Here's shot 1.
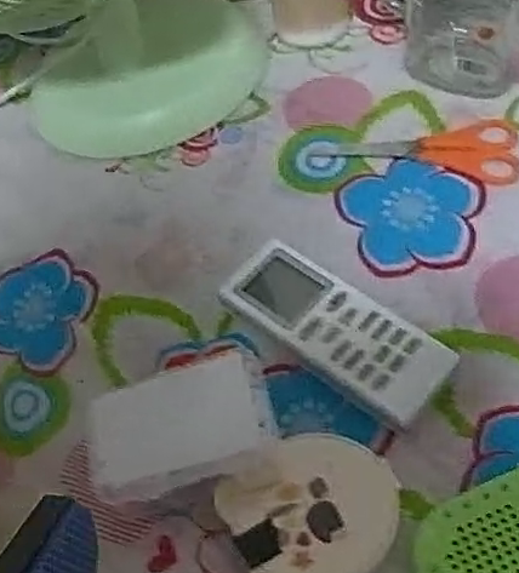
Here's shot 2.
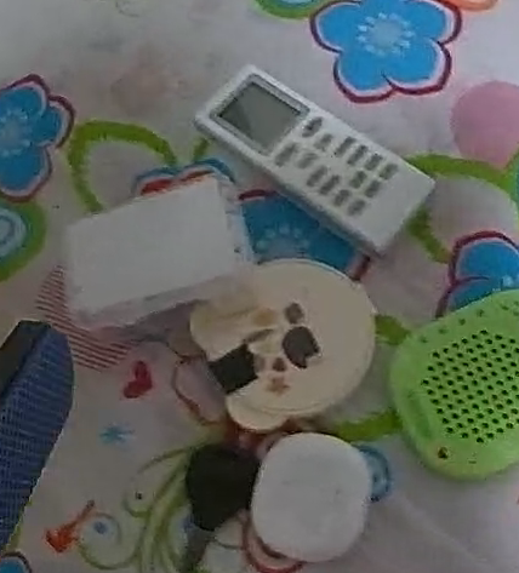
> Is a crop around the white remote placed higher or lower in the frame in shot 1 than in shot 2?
lower
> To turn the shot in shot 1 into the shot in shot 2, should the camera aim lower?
yes
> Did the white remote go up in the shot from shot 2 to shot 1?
no
